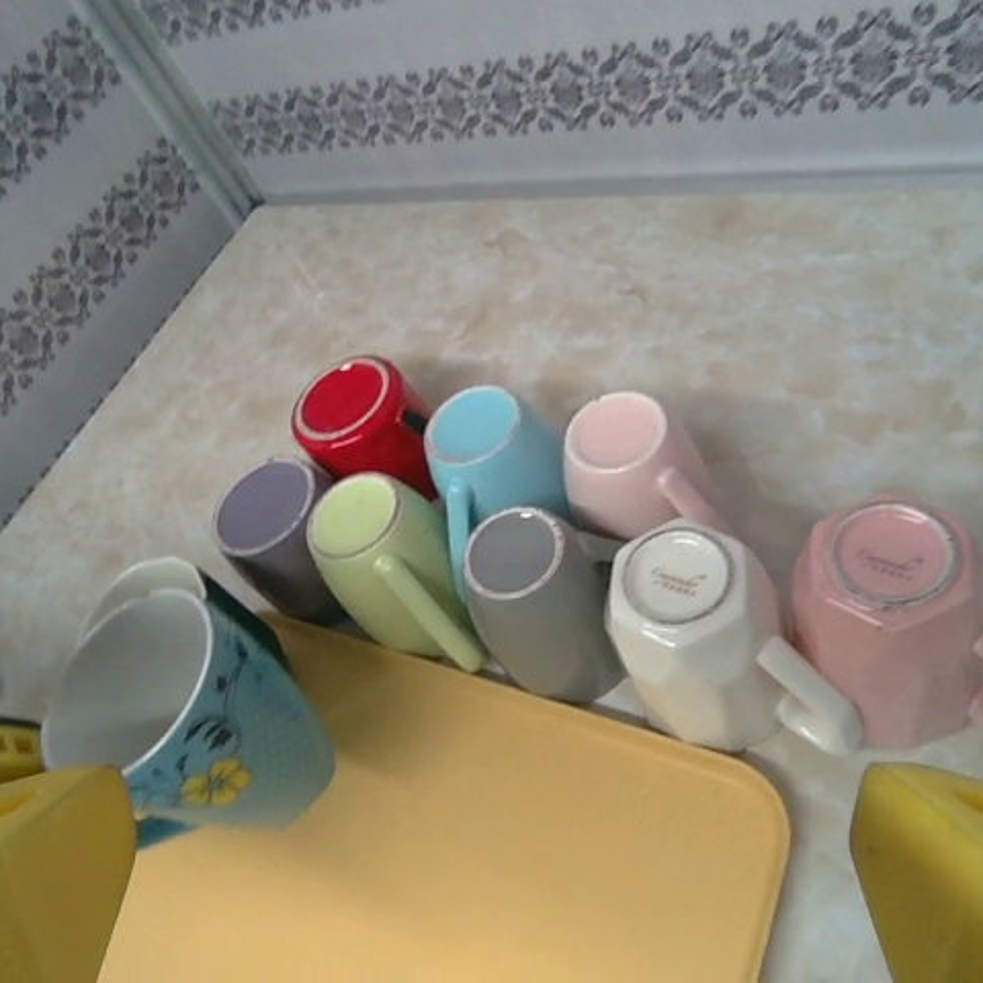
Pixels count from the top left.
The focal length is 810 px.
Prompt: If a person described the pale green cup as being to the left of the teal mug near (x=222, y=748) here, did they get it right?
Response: no

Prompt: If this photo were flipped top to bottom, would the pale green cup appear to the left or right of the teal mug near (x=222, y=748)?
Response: right

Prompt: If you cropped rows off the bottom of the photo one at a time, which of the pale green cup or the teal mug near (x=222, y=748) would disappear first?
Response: the teal mug

